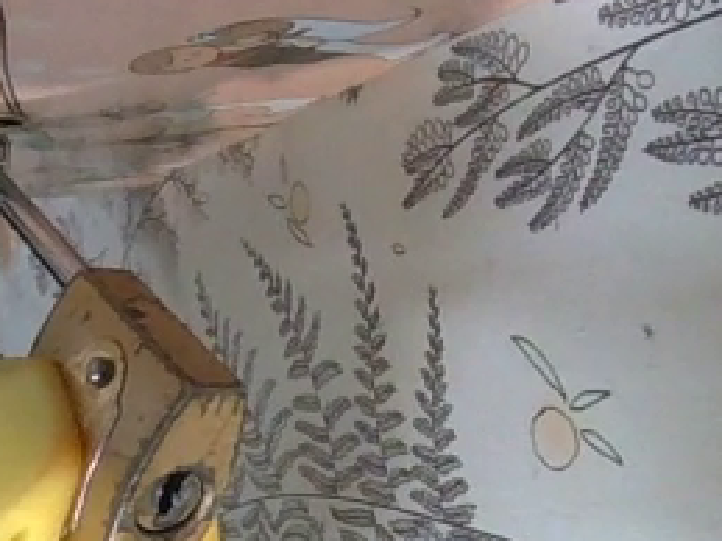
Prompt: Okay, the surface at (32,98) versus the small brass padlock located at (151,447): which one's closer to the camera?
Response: small brass padlock located at (151,447)

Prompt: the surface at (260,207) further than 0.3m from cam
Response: No.

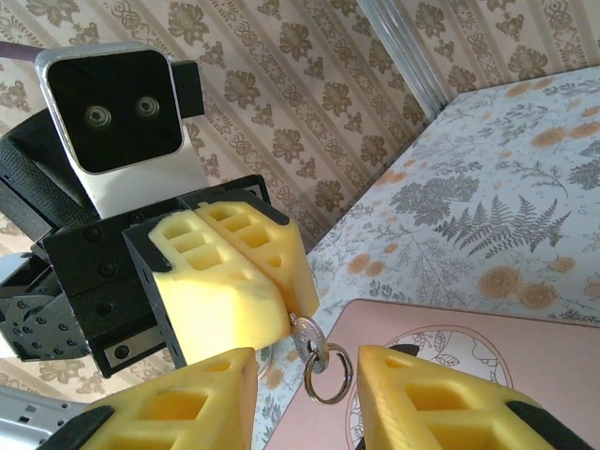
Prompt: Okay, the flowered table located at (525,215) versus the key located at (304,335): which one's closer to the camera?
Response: key

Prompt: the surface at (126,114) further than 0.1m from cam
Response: Yes.

